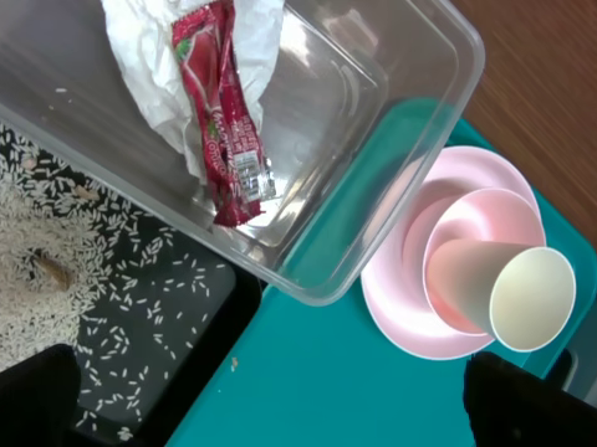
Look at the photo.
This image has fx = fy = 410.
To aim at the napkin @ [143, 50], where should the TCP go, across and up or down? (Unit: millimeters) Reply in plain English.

The lateral and vertical move bringing the gripper in line with the napkin @ [143, 50] is 79 millimeters left and 60 millimeters up.

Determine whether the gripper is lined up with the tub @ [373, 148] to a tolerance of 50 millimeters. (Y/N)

N

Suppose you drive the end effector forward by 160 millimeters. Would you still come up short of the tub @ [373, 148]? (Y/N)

Y

